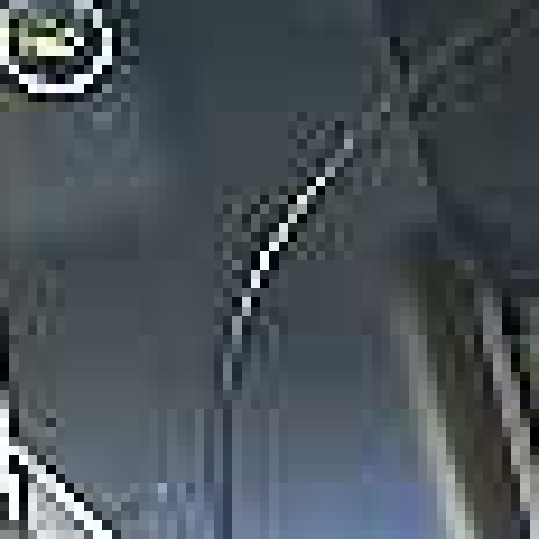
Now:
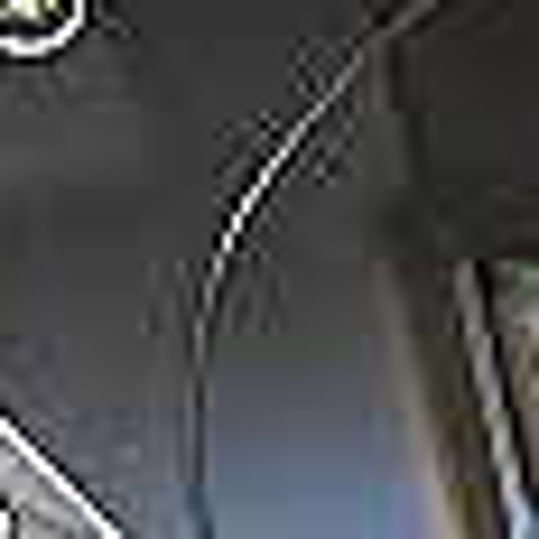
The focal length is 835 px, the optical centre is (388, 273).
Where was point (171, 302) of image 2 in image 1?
[199, 339]
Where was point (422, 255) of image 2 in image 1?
[449, 293]
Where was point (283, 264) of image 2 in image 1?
[309, 302]
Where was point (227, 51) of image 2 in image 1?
[254, 88]
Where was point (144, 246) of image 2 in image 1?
[171, 283]
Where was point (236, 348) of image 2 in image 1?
[263, 386]
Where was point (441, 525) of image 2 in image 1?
out of view
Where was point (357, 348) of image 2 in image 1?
[383, 386]
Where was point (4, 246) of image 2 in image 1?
[33, 284]
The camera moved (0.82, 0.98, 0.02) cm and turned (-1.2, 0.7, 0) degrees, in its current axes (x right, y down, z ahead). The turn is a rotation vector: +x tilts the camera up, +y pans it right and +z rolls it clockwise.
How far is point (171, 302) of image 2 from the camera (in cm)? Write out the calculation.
Same point in image 1: (199, 339)
Lens distortion: small
Corrected for the turn = (199, 339) rotated by (1.2, -0.7, 0) degrees = (189, 322)
Parallax in y = 322 - 302 = 20 px
Pixels from centre = 322 - 273 = 49 px
Depth = (focal length · move down - pixels from centre · move ahead) / parallax = (835 · 0.98 - 49 · 0.02) / 20 = (818.3 - 0.98) / 20 = 817.32 / 20 = 40.9 cm
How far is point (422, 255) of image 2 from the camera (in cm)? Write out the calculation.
Same point in image 1: (449, 293)
Lens distortion: small
Corrected for the turn = (449, 293) rotated by (1.2, -0.7, 0) degrees = (439, 275)
Parallax in y = 275 - 255 = 20 px
Pixels from centre = 275 - 273 = 2 px
Depth = (focal length · move down - pixels from centre · move ahead) / parallax = (835 · 0.98 - 2 · 0.02) / 20 = (818.3 - 0.04) / 20 = 818.26 / 20 = 40.9 cm
